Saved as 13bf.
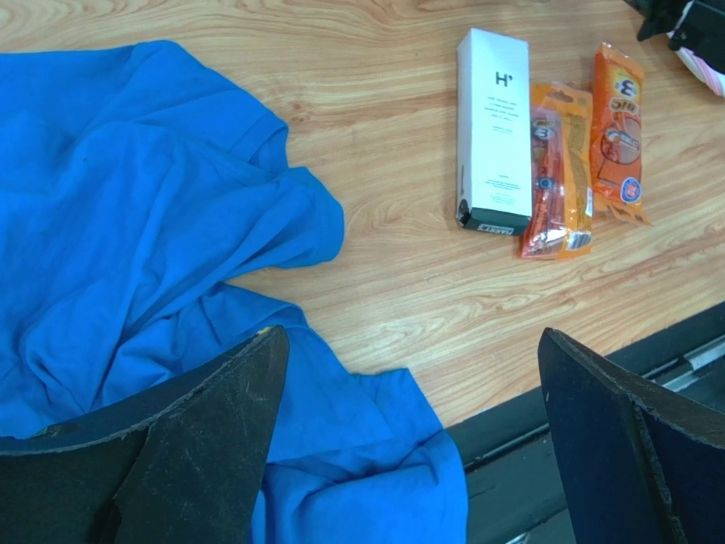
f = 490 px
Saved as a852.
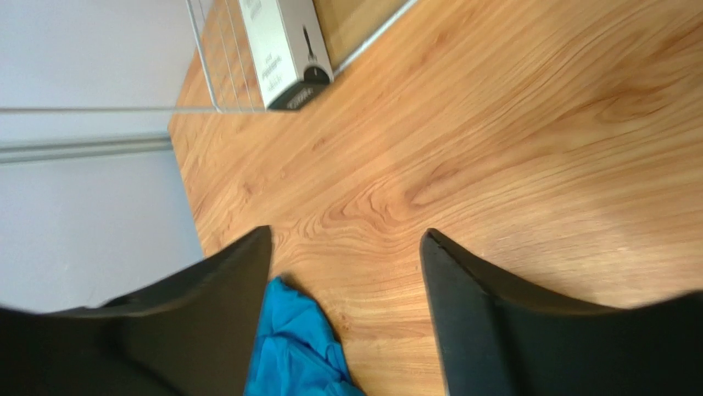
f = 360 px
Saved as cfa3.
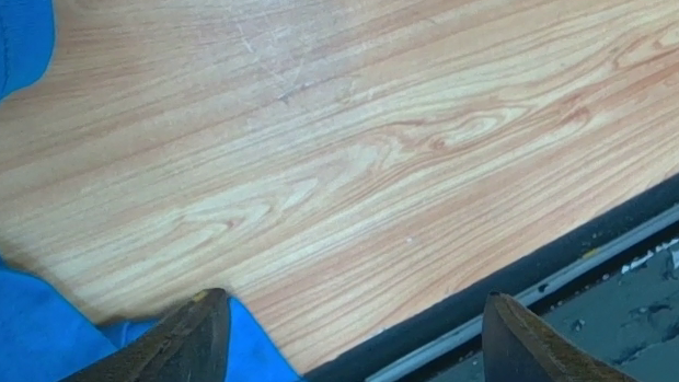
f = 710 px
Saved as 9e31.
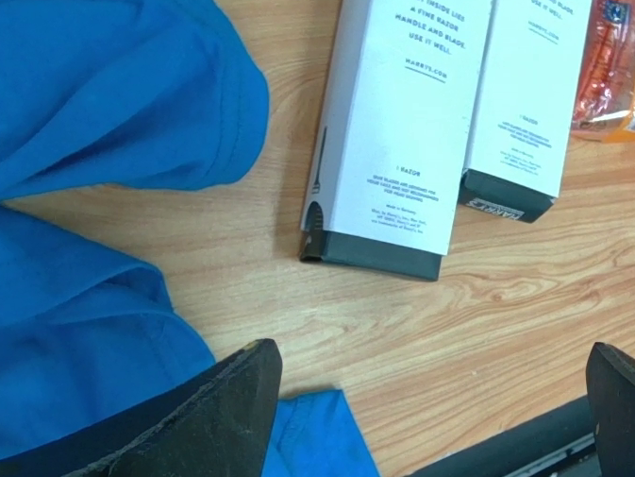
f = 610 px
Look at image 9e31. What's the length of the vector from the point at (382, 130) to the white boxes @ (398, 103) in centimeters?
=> about 1.3 cm
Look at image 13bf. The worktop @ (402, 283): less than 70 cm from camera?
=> yes
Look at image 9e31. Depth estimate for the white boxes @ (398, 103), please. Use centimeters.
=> about 24.5 cm
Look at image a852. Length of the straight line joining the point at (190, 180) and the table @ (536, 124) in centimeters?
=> about 63.3 cm
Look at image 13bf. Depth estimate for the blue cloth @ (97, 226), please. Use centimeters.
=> about 32.4 cm
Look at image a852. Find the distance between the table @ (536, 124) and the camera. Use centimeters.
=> about 18.3 cm
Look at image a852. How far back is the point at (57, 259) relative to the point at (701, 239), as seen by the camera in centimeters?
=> about 45.9 cm
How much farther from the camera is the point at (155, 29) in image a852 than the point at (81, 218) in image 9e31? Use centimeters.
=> 23.5 cm
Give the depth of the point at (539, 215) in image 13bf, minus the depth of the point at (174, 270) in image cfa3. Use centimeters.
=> 15.9 cm
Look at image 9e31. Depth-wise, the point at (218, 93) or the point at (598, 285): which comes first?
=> the point at (218, 93)
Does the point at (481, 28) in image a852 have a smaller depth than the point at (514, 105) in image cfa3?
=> yes
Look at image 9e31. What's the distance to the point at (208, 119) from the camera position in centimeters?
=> about 22.6 cm
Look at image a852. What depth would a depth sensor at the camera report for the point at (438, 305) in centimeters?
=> about 12.2 cm
